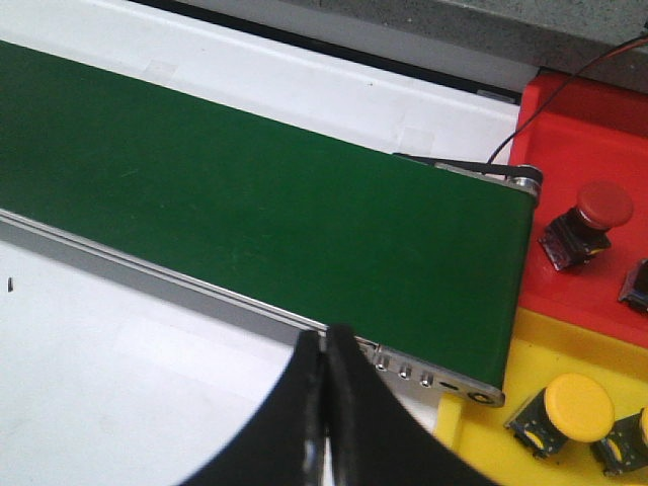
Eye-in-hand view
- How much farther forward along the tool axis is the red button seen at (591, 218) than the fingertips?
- About 23.8cm.
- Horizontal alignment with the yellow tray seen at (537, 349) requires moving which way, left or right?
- Right.
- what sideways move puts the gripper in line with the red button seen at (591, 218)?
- Right: 18.6cm.
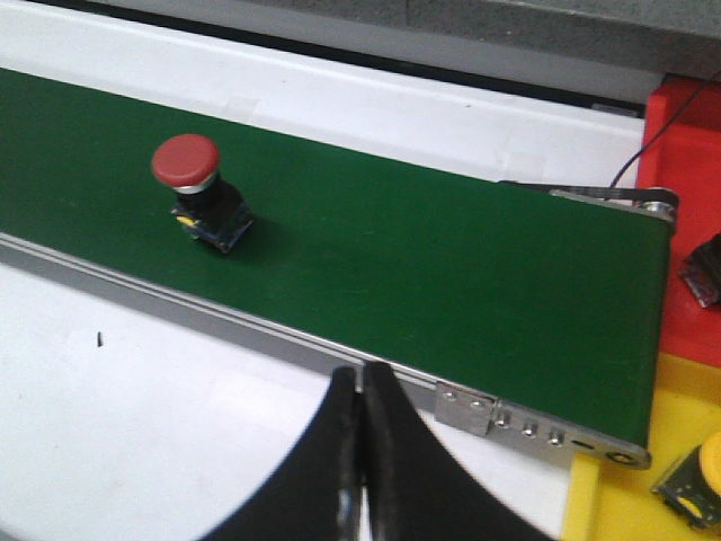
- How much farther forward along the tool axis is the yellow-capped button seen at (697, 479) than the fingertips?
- About 13.6cm.
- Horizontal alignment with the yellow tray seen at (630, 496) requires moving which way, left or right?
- Right.
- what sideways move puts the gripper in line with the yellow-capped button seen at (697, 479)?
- Right: 17.4cm.
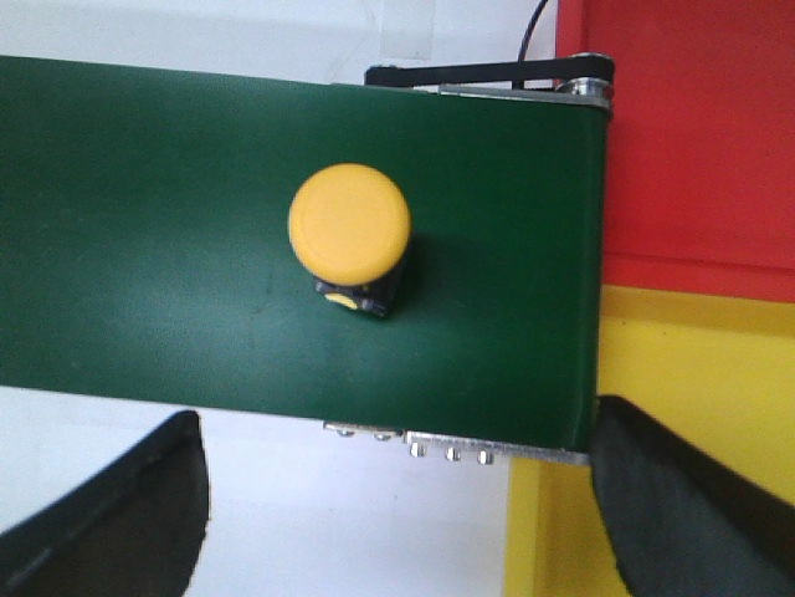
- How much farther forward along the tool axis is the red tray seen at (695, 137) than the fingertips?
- About 25.4cm.
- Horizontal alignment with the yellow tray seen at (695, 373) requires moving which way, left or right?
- Right.
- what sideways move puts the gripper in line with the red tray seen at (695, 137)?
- Right: 16.3cm.
